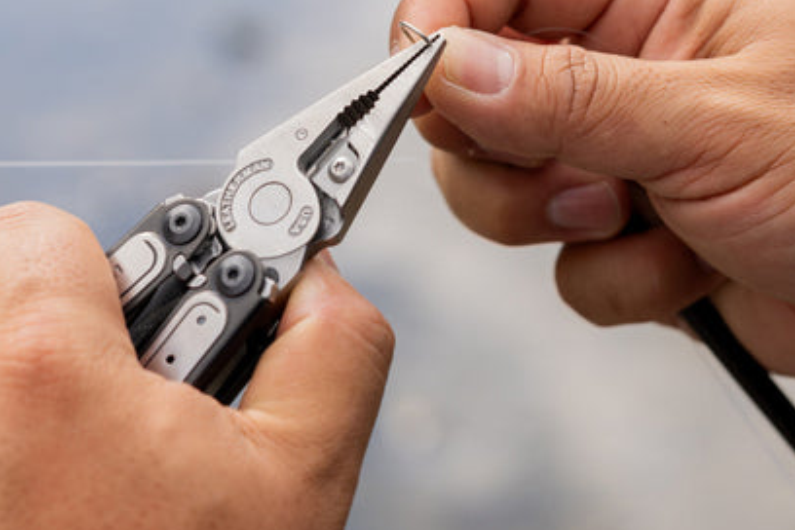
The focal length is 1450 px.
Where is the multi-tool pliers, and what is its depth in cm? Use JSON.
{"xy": [262, 228], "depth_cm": 30.6}
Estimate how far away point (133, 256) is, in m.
0.299
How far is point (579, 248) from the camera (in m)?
0.431
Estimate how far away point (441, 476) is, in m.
0.438
